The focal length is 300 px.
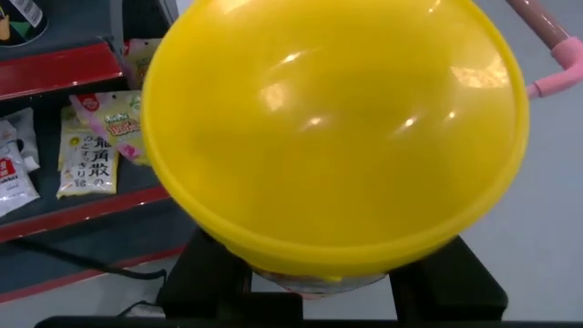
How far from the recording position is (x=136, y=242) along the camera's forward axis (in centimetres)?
107.1

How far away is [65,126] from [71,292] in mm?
622

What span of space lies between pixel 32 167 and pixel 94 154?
0.143 m

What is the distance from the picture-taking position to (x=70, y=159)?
721mm

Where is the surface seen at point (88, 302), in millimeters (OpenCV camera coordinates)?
(-678, 463, 1027)

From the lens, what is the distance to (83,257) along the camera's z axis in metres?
1.051

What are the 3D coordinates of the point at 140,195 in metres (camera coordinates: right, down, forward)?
(-0.362, 0.074, 0.739)

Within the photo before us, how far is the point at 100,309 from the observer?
101.7 centimetres

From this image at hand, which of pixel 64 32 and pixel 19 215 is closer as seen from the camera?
pixel 64 32

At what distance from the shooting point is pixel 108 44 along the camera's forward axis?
1.192 ft

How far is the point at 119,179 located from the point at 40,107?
310 millimetres

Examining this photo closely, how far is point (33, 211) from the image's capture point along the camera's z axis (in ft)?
2.299

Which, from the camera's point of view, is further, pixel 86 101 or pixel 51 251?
pixel 51 251

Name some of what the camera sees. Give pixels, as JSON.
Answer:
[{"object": "yellow plastic lid", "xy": [337, 128]}]

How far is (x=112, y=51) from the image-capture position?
1.200 feet

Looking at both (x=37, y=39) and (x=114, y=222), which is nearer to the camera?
(x=37, y=39)

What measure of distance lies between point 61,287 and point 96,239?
18.7 cm

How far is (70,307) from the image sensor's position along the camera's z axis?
3.348ft
